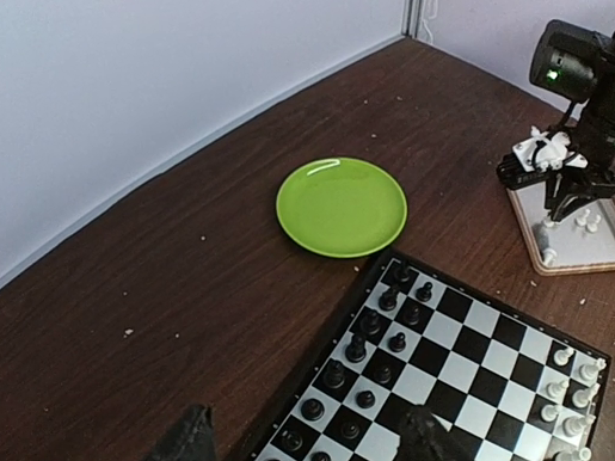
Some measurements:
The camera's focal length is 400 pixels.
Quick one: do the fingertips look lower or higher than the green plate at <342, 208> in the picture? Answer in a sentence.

In the picture, the fingertips appear lower than the green plate at <342, 208>.

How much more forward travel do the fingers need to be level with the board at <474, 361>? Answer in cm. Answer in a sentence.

Along where the gripper points, the separation between its tips and the board at <474, 361> is 19.0 centimetres.

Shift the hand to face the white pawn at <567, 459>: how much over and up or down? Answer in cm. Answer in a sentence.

Aiming the tool tip at the white pawn at <567, 459> without moving forward requires 23.2 centimetres to the right and 21.4 centimetres down.

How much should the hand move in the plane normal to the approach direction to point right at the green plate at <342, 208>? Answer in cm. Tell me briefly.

It's 4.1 centimetres to the right and 9.7 centimetres down.

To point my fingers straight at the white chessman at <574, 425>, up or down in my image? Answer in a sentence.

Pointing the TCP at the white chessman at <574, 425> means moving it in the image down.

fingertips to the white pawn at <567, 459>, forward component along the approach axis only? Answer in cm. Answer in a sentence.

The axial distance from the jaws to the white pawn at <567, 459> is 8.7 centimetres.

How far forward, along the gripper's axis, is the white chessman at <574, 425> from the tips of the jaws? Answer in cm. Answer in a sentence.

To be level with the white chessman at <574, 425>, the gripper must still advance 11.4 centimetres.

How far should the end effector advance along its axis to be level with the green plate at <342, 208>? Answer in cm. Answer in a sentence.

The fingertips would draw even with the green plate at <342, 208> after a forward move of 37.2 centimetres.

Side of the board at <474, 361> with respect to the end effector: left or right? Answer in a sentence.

To grasp the board at <474, 361>, the jaws have to slide right.

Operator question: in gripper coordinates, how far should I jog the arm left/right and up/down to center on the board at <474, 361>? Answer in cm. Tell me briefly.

Go 15.7 centimetres to the right and 17.3 centimetres down.

